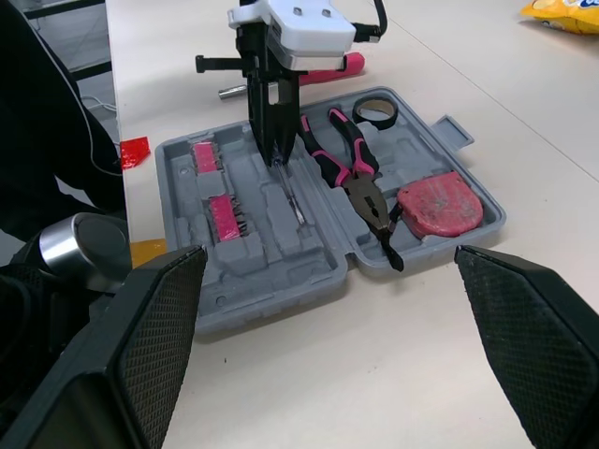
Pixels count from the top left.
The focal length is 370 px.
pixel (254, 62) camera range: 26.9 cm
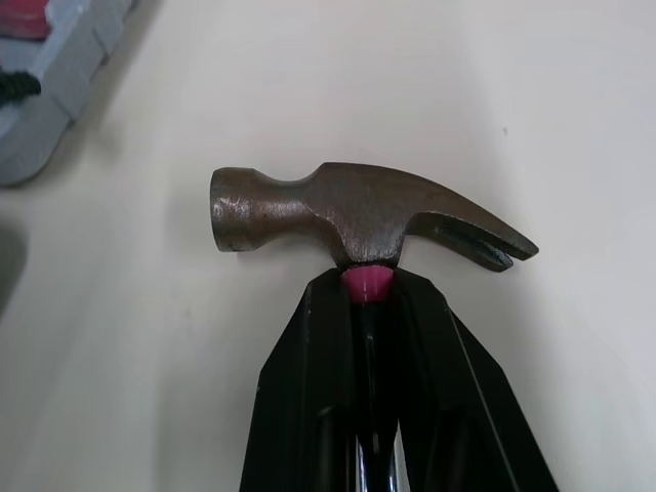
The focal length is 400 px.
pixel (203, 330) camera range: 10.1 cm
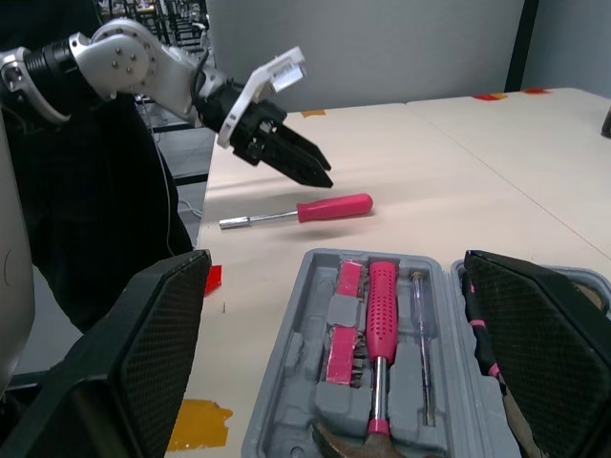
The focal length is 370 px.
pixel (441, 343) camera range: 24.9 cm
